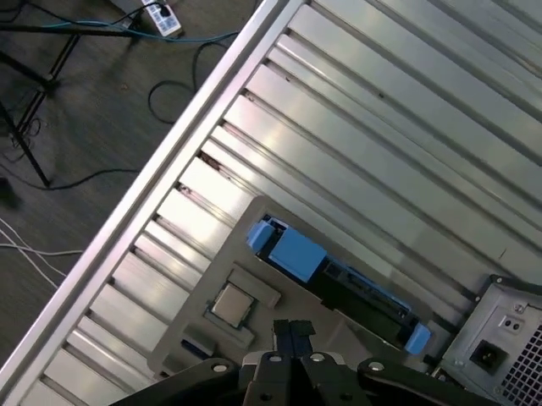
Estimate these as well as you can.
For a 20 millimeters opening, is the square silver processor chip narrow enough? Answer yes or no. No
What depth does the camera see the square silver processor chip at? (in mm) A rough figure will do. It's about 327 millimeters away.
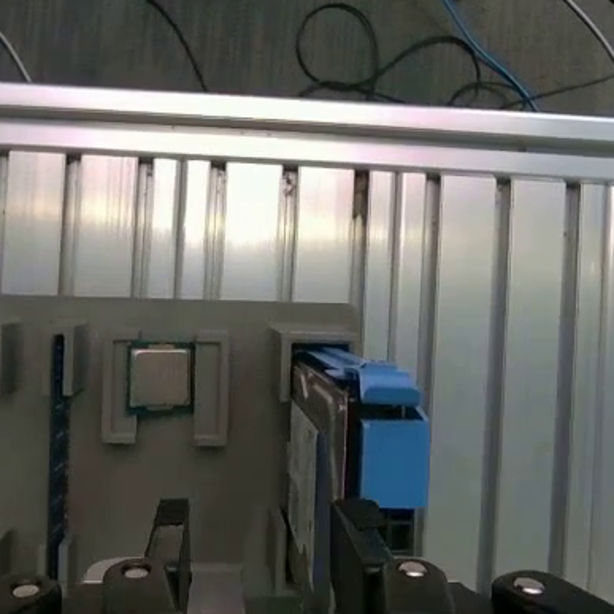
What depth does the camera see the square silver processor chip at? (in mm) A rough figure will do. It's about 327 millimeters away.
